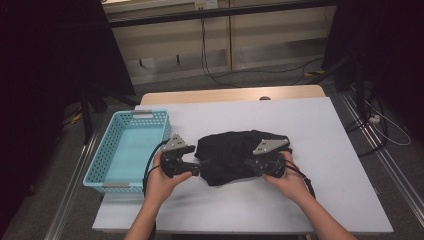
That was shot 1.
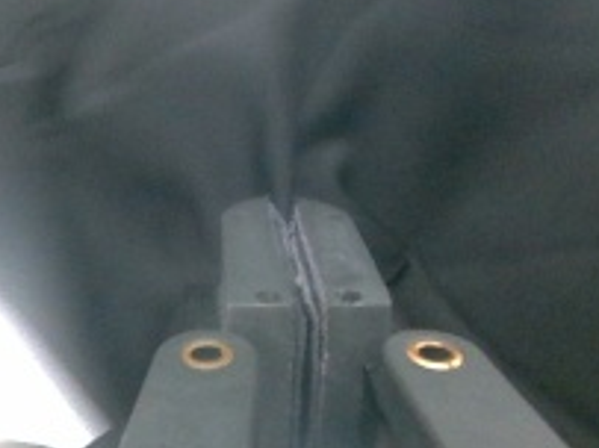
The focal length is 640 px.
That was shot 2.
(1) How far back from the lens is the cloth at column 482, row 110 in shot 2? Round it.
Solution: 14cm
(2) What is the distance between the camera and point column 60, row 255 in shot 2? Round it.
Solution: 13cm
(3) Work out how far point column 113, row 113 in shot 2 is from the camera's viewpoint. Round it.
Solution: 13cm
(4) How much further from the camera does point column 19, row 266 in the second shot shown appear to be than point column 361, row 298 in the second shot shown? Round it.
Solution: 5cm
